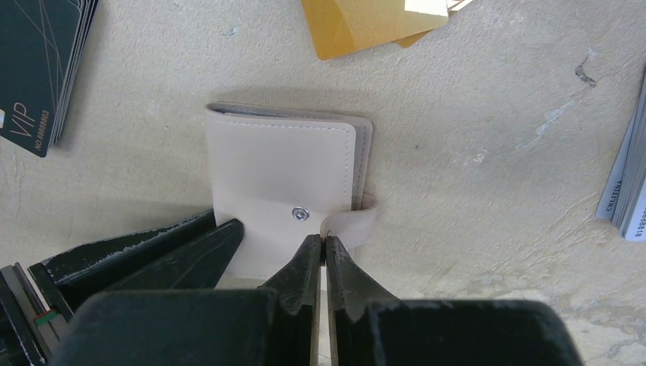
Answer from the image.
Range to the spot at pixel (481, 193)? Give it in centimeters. roughly 17.4cm
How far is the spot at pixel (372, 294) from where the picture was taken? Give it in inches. roughly 3.2in
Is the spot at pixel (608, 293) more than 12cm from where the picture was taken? yes
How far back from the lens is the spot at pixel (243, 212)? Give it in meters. roughly 0.177m
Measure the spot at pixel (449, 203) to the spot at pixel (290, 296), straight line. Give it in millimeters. roughly 126mm
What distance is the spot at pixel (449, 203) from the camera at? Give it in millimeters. roughly 179mm
